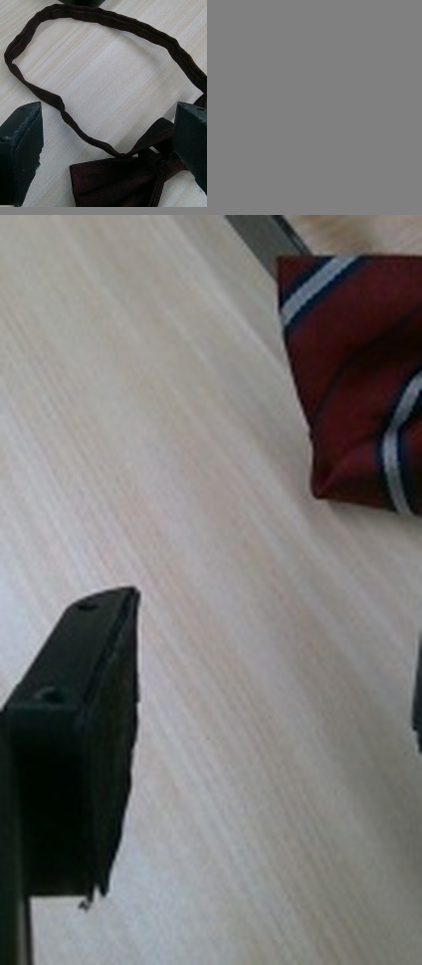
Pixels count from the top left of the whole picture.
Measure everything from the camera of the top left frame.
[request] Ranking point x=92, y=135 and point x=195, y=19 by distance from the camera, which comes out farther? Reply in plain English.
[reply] point x=195, y=19
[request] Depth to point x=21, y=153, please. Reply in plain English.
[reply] About 7.5cm.
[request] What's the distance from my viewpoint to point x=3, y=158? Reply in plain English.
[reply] Roughly 6.8cm.
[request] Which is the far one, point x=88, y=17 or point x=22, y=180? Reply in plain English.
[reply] The farther one is point x=88, y=17.
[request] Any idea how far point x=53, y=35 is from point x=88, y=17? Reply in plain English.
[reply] Around 3.5cm, point to point.
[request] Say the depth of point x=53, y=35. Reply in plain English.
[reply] Maybe 18.9cm.
